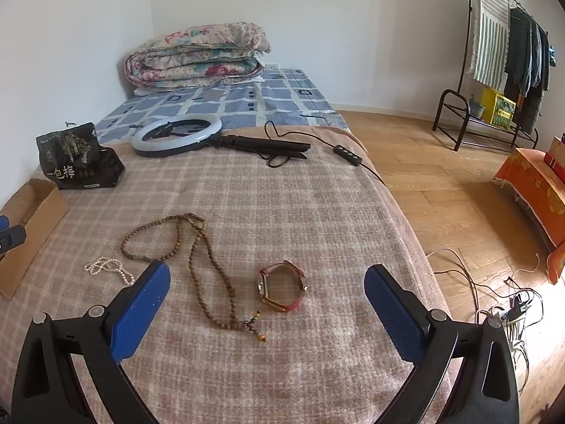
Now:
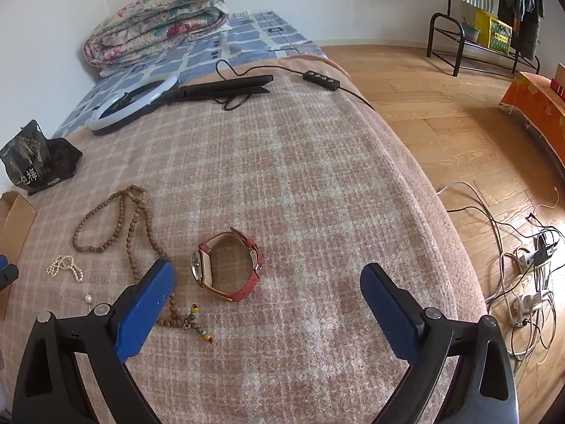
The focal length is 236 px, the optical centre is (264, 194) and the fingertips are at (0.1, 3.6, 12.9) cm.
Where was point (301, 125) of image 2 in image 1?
[332, 192]
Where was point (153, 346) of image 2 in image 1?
[210, 344]
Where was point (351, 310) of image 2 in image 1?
[363, 323]
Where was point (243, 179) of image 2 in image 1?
[290, 227]
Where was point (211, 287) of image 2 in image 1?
[271, 300]
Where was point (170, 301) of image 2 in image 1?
[232, 309]
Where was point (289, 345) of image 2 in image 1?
[323, 343]
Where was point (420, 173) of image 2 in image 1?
[414, 238]
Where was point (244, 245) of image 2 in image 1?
[295, 273]
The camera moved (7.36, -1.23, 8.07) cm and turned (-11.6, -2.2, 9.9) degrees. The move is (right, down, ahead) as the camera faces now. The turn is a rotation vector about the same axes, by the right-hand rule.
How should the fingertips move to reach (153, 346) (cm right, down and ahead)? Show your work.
In image 1: (210, 344)
Lens distortion: too large to triangulate
Depth ≈ 15.7 cm
Right of the camera ≈ -9.7 cm
Down from the camera ≈ 13.3 cm
From the fingertips = (right, down, depth) − fingertips = (-9.7, 13.3, 15.7) − (0.1, 3.6, 12.9) = (-9.8, 9.7, 2.8) cm
Between the fingers? no
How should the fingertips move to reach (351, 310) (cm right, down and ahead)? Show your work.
In image 1: (363, 323)
Lens distortion: too large to triangulate
Depth ≈ 15.6 cm
Right of the camera ≈ 6.7 cm
Down from the camera ≈ 8.9 cm
From the fingertips = (right, down, depth) − fingertips = (6.7, 8.9, 15.6) − (0.1, 3.6, 12.9) = (6.6, 5.3, 2.7) cm
Between the fingers? no
